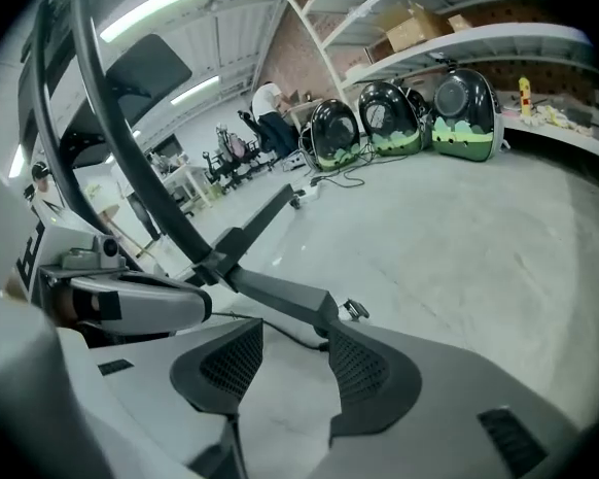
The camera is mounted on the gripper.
Q: depth from camera for the spot at pixel (253, 208)
Use millimetres.
A: 987 millimeters
Q: How much extra depth does the spot at pixel (318, 135) have over the spot at pixel (385, 227), in millimetres?
A: 422 millimeters
Q: Depth to the spot at pixel (352, 249), please. Use millimetres.
A: 345 millimeters
Q: Tell me how far into the scene the spot at pixel (333, 130) sits, measured from the camera. Use millimetres.
A: 737 millimeters
Q: Which sits in front relative to the camera, the spot at pixel (278, 356) or the spot at pixel (379, 203)?
A: The spot at pixel (278, 356)
